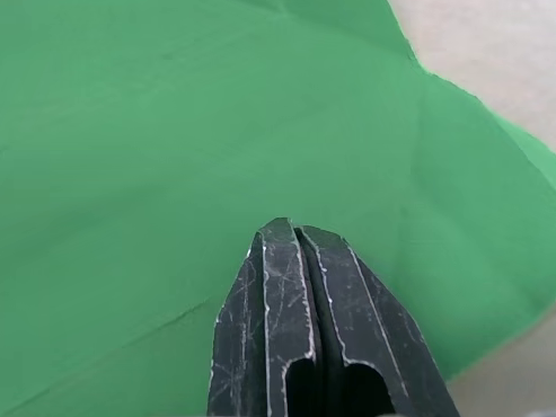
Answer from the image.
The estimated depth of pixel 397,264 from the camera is 104 mm.
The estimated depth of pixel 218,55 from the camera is 136 mm.
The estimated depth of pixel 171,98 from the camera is 129 mm.
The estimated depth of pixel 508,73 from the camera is 133 mm.
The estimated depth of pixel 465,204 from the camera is 104 mm.
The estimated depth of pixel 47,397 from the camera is 92 mm.
